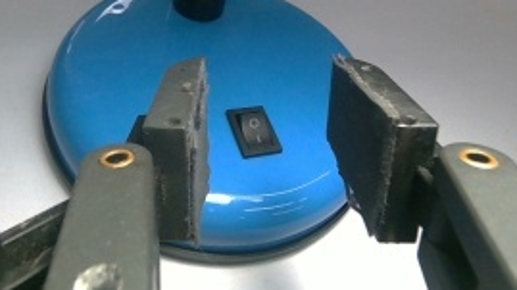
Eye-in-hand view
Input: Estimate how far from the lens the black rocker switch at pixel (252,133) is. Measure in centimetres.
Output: Close to 15.1 cm.
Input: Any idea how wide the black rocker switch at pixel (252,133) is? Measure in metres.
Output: Just about 0.015 m.
